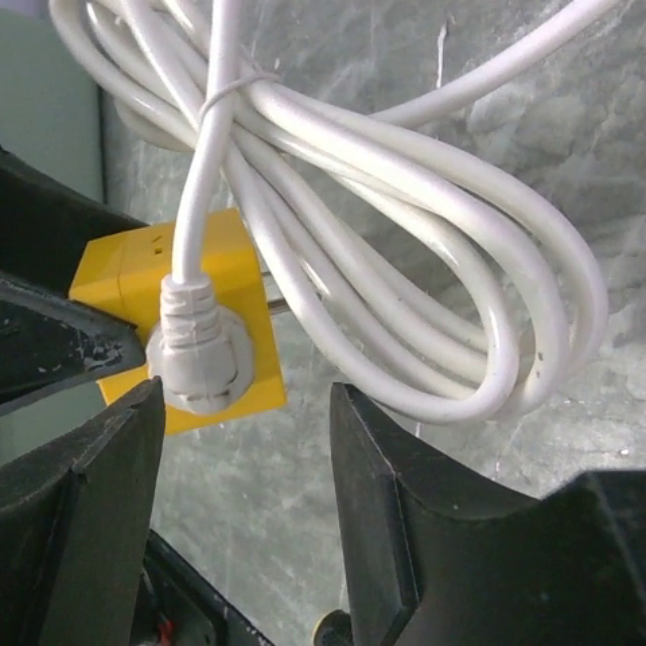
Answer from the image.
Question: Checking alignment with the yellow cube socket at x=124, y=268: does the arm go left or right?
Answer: The answer is left.

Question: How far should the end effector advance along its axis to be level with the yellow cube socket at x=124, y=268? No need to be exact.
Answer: Approximately 5 cm.

